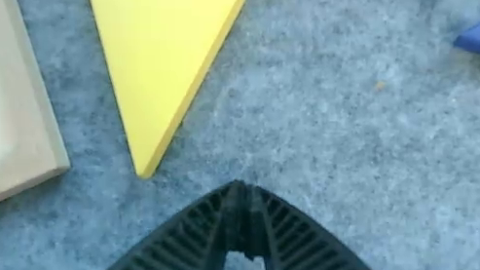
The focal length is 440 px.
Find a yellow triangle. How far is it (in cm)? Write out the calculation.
Pixel: (165, 13)
Opposite edges: (103, 47), (239, 12)
Span in pixels = √((239 − 103)² + (47 − 12)²) = 140 px
True span ≈ 4.6 cm
Depth = focal length × true span ÷ span in pixels = 440 × 4.6 ÷ 140 = 14.5 cm
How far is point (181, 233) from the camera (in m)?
0.10
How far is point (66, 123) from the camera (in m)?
0.15
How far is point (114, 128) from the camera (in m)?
0.15
